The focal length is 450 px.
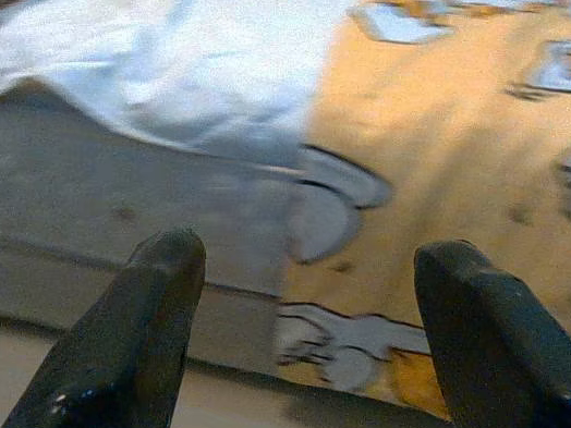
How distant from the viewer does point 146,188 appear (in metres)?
0.576

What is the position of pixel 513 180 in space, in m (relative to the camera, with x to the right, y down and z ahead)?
(0.239, -0.035, 0.470)

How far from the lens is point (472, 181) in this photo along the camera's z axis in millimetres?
475

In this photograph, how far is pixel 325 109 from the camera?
1.612 ft

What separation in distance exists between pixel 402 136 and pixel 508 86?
0.131 m

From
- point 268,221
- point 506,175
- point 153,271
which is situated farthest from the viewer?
point 268,221

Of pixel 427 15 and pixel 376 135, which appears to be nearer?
pixel 376 135

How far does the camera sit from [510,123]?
46.9 centimetres

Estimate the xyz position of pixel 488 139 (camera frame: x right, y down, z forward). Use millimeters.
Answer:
(211, -77, 467)

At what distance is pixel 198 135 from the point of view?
0.519 metres

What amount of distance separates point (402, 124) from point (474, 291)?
1.393 feet

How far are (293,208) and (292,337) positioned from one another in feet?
0.626

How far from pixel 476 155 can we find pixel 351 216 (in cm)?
14.5

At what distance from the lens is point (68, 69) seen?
1.688 ft

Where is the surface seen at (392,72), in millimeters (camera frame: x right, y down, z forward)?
(121, -161, 508)

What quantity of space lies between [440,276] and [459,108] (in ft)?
1.420

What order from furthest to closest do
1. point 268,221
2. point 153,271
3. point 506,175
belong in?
1. point 268,221
2. point 506,175
3. point 153,271

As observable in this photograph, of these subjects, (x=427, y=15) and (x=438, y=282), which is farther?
(x=427, y=15)

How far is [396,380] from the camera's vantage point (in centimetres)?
62.4

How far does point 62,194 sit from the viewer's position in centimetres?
61.5

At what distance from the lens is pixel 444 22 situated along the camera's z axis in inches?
24.19

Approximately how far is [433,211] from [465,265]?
0.423m

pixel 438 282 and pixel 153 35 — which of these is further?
pixel 153 35
